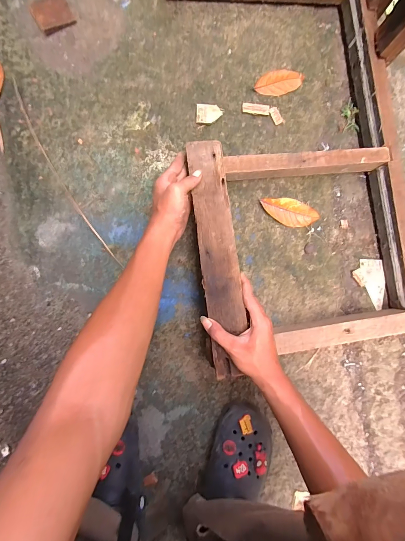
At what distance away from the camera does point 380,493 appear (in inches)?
4.91

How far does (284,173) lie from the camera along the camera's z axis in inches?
20.26

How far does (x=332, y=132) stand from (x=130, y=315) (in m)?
0.565

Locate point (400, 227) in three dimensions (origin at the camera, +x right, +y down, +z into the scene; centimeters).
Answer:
(37.6, -8.2, 51.9)

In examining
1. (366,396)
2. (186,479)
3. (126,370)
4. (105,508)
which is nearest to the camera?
(126,370)

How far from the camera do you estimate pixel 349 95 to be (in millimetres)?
591

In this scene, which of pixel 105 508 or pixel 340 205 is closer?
pixel 105 508

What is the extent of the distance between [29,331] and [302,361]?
501 mm

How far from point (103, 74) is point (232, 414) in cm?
66.9

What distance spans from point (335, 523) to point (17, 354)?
0.537 meters

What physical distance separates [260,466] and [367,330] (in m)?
0.294

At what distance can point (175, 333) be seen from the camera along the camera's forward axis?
20.62 inches

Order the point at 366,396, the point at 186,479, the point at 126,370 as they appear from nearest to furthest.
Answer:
the point at 126,370
the point at 186,479
the point at 366,396

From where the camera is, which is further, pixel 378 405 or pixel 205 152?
pixel 378 405

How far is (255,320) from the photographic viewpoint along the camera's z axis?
0.412 m

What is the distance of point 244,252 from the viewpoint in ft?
1.783

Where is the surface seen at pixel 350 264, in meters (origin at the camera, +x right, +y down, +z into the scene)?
(0.307, -0.014, 0.570)

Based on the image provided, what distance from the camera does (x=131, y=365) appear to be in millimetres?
295

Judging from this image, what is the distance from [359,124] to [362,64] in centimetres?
11.1

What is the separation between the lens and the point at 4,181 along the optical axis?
512 millimetres

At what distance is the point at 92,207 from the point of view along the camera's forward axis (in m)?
0.513

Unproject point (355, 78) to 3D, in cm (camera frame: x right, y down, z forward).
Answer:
(32.6, -41.0, 57.4)

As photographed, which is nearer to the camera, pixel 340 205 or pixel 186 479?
pixel 186 479
